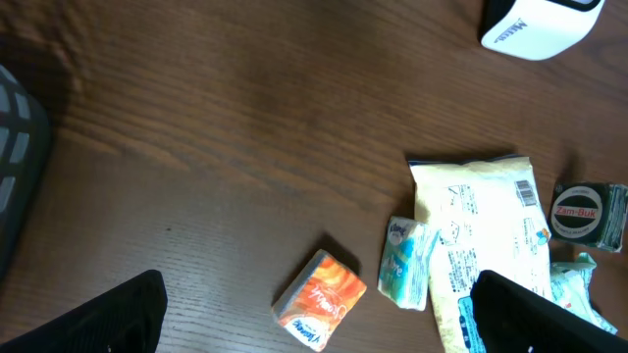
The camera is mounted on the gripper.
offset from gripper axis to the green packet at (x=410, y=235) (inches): right: 3.2, then down: 3.6
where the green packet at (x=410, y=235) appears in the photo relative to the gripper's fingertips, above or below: above
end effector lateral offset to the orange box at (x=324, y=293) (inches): right: 0.3
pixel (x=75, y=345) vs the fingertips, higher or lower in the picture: lower
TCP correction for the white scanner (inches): right: 8.1, then up: 2.7
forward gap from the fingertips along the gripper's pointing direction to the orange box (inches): 5.2
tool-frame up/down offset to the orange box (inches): down: 5.5
